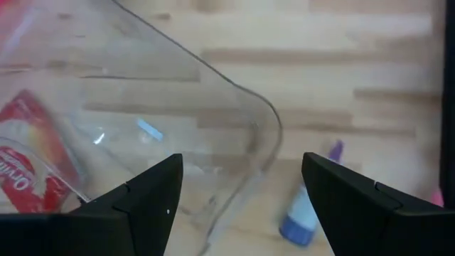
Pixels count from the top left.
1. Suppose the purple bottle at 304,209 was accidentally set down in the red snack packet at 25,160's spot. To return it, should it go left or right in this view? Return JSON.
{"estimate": "right"}
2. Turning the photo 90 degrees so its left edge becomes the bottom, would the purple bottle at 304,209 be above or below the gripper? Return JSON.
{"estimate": "above"}
